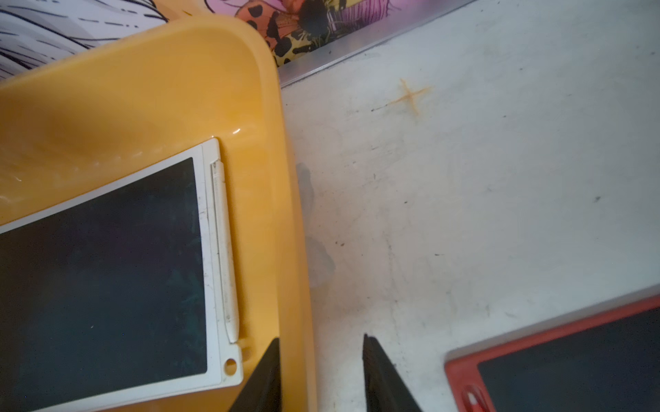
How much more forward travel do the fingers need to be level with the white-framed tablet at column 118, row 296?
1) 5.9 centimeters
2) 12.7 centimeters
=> 1)
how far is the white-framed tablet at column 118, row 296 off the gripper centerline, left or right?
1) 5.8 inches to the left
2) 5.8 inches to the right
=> 1)
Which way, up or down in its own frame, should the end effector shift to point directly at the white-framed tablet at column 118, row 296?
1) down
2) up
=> 1)
